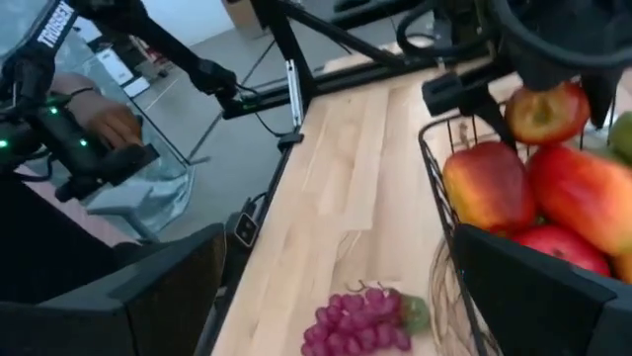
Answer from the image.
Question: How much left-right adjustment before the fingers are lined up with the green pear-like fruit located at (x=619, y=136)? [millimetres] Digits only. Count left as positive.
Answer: -270

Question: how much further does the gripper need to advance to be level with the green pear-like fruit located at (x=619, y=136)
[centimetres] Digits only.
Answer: 19.1

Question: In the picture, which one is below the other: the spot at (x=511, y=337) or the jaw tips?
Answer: The spot at (x=511, y=337)

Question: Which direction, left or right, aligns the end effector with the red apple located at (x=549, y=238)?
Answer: right

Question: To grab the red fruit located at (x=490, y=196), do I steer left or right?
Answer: right

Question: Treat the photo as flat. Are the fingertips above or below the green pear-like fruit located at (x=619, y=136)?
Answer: Below

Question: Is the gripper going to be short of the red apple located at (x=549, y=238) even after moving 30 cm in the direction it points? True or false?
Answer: False

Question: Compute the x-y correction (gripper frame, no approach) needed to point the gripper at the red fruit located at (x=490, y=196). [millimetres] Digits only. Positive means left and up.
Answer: (-135, -49)

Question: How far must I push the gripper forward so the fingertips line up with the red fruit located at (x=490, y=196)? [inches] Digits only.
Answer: 5.7

